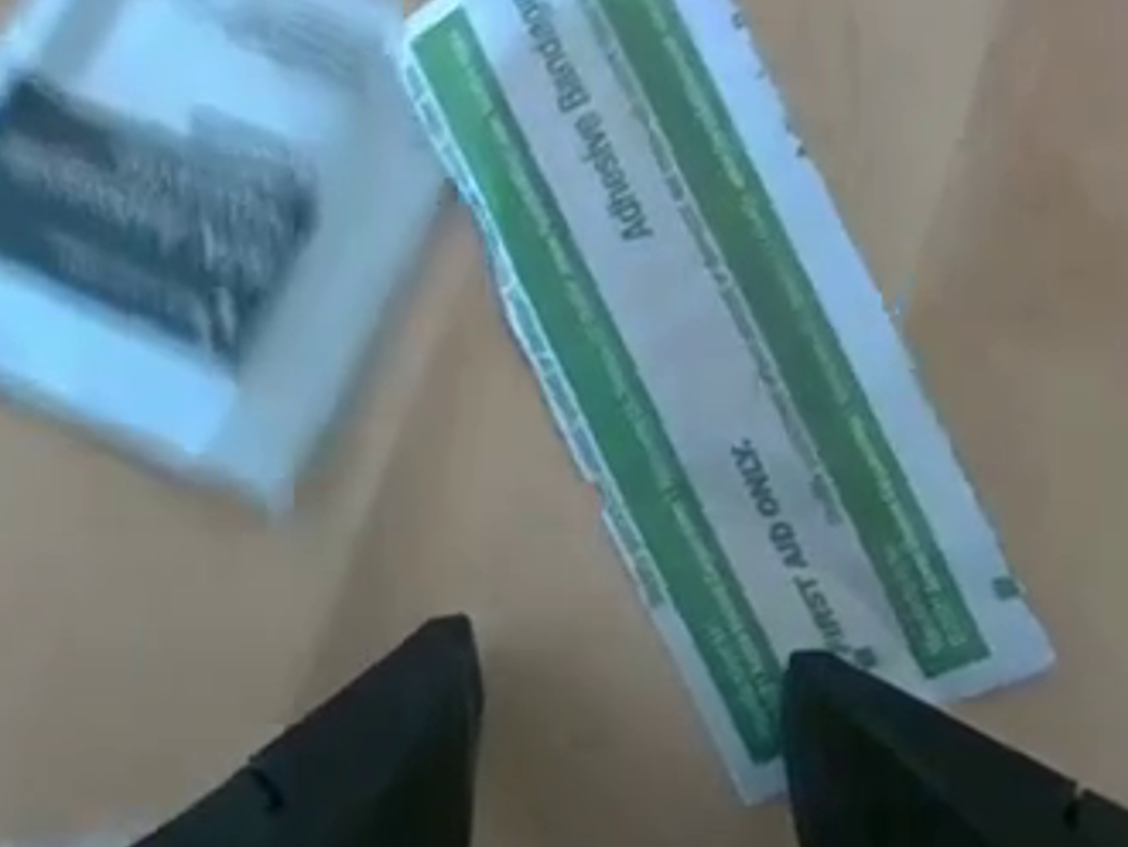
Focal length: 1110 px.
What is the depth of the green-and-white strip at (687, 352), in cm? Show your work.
True size ≈ 3.8 cm
Edges: (555, 417), (865, 266)
Apparent size = √((865 − 555)² + (417 − 266)²) = 345 px
Depth = focal length × true size / apparent size = 1110 × 3.8 / 345 = 12.2 cm
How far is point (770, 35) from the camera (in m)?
0.124
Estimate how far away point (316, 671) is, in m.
0.107
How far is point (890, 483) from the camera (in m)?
0.115
